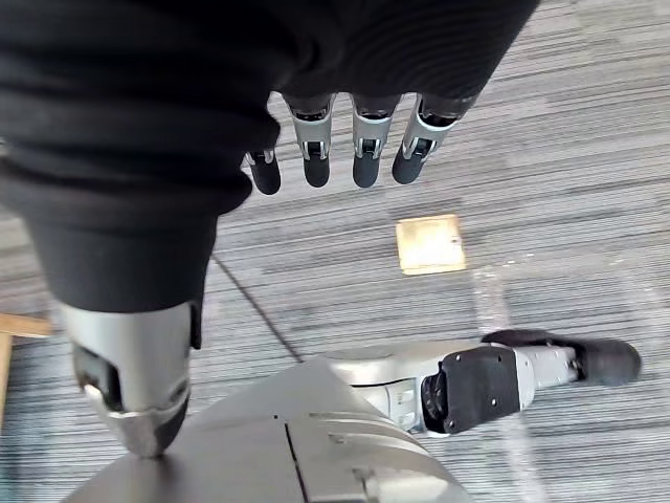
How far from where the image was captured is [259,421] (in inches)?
4.79

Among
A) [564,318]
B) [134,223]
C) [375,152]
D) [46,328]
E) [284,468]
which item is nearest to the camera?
[134,223]

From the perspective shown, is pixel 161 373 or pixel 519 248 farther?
pixel 519 248

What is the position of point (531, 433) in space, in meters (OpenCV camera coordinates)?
(0.325, 0.271, 0.501)

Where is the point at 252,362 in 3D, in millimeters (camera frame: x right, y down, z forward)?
(-143, 193, 618)

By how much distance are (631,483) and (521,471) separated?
15.7cm

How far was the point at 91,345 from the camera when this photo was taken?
66 millimetres

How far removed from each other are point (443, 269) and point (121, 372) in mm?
596

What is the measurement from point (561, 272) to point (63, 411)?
3.335 ft

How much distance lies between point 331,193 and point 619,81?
0.605 metres

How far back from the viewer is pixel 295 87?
7.4cm

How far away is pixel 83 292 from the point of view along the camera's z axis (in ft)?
0.197

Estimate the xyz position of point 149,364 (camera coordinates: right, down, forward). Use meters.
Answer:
(-0.039, 0.022, 0.070)

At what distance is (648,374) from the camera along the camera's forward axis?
0.490 meters

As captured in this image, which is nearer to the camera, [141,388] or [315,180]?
[141,388]

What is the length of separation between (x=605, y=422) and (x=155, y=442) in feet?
2.164

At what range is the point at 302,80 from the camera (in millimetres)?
67

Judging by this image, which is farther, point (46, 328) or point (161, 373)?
point (46, 328)

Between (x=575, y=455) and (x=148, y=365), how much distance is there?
2.137 ft

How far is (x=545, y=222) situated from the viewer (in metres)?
0.586

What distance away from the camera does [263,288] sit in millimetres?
664

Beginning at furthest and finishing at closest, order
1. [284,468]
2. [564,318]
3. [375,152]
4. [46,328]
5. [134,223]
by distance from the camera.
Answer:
1. [46,328]
2. [564,318]
3. [375,152]
4. [284,468]
5. [134,223]

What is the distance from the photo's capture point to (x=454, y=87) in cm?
8.0
